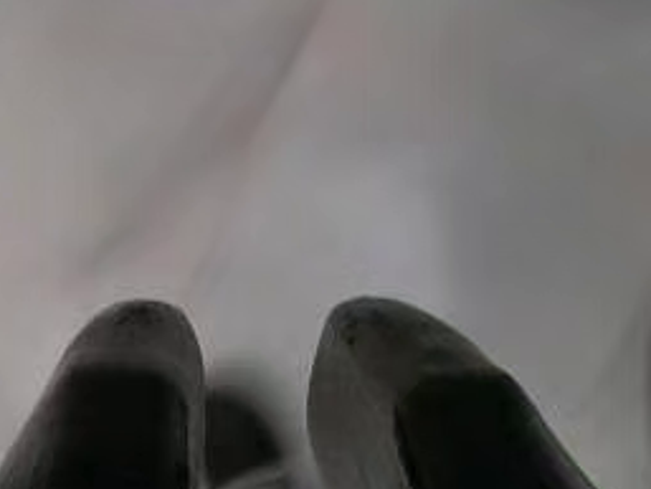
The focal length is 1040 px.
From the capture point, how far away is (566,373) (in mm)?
677

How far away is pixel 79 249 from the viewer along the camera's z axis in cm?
65.7

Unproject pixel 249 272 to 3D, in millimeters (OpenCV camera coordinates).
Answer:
(-49, 18, 666)

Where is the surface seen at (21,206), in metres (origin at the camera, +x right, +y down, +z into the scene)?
(-0.197, -0.025, 0.654)

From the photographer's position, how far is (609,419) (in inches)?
26.64

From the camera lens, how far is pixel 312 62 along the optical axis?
0.682 metres

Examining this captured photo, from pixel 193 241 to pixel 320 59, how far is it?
145mm

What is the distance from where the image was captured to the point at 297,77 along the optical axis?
0.679 m

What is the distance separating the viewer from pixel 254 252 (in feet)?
2.187

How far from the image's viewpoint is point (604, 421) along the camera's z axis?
67.6 centimetres

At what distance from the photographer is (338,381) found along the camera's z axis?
3.60 inches

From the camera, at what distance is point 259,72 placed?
2.217ft

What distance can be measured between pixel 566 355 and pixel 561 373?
1.2cm

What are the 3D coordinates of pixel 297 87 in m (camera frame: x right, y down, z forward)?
(-0.019, -0.102, 0.678)

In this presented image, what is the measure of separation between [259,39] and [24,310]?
9.23 inches
